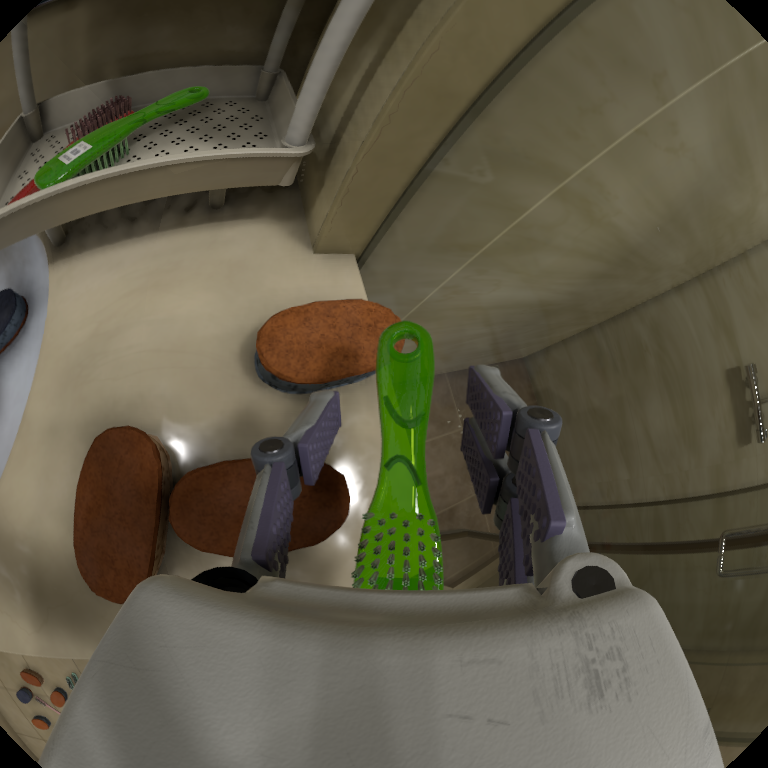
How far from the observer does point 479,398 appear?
11.8 cm

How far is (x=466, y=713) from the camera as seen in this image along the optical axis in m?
0.02

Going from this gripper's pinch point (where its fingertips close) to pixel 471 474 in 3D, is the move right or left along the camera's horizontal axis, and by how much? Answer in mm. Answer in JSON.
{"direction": "right", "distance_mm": 30}

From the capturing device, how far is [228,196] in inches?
9.94

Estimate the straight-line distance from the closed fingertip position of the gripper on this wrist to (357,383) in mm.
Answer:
138

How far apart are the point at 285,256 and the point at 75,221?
0.797 ft

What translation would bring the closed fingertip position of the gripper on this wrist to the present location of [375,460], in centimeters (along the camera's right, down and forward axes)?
(-1.5, 4.5, 12.2)

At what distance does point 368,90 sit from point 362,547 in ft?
0.90

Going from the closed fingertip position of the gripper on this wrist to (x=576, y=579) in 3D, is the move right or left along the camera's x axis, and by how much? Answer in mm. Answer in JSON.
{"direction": "right", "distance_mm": 21}

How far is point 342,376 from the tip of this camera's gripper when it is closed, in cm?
9.9

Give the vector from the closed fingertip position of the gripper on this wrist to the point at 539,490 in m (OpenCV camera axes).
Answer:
(0.025, 0.005, -0.071)

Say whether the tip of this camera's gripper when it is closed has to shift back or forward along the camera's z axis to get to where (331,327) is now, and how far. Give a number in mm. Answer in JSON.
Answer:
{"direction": "forward", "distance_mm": 92}

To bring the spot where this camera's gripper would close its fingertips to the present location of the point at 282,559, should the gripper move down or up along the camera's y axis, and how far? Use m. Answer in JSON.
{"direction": "down", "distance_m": 0.028}

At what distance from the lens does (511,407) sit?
0.318 feet

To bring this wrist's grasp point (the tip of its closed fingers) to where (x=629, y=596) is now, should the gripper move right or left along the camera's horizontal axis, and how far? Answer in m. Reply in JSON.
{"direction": "right", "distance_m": 0.027}

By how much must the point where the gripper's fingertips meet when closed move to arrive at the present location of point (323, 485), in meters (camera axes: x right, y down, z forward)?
(-0.046, 0.047, 0.059)

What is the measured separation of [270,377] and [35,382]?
0.21 meters

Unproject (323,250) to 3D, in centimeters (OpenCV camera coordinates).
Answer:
(-5.9, -12.9, 27.8)

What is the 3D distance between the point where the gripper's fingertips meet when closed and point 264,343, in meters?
0.12

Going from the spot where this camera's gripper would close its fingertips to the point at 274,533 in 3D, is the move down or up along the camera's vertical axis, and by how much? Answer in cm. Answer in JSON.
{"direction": "down", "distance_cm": 1.8}
